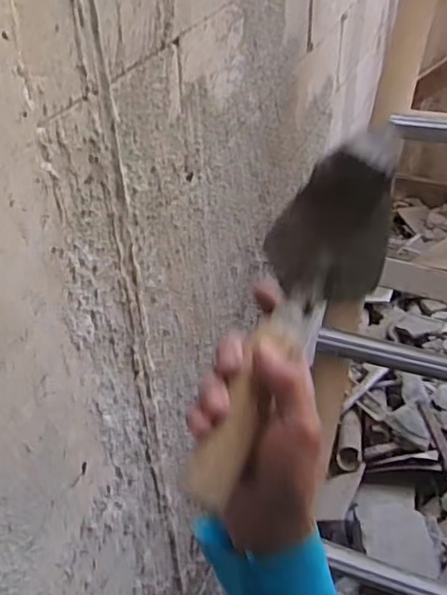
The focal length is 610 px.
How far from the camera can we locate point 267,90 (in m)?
1.151

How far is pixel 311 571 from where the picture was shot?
38.6 centimetres

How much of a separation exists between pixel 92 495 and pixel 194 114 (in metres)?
0.541

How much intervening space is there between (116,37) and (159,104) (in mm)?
134

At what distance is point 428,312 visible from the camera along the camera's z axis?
253.1cm

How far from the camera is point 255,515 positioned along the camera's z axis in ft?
1.215

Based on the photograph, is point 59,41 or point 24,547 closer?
point 59,41

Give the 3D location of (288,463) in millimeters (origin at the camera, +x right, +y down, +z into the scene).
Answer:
(38, 97, 357)

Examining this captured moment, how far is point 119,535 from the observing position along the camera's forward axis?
37.21 inches

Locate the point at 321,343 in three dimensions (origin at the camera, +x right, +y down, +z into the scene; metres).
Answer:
(0.206, 0.098, 1.284)

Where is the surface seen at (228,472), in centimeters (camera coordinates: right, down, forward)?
(0.3, 10.4, 36.2)

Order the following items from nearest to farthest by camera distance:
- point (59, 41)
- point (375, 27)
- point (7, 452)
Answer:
point (59, 41)
point (7, 452)
point (375, 27)

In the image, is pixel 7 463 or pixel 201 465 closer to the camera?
pixel 201 465

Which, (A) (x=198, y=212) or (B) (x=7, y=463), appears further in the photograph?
(A) (x=198, y=212)

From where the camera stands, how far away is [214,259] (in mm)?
1058

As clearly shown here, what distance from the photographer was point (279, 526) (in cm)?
36.9

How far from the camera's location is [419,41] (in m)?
1.290

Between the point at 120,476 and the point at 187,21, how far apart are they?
2.085 ft

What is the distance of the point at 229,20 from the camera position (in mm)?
905

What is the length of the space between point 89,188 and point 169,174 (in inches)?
7.82

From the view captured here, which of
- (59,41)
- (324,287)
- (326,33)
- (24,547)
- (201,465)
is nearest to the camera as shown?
(201,465)

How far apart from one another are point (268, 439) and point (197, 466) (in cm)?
4.6

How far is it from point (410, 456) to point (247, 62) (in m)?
1.620
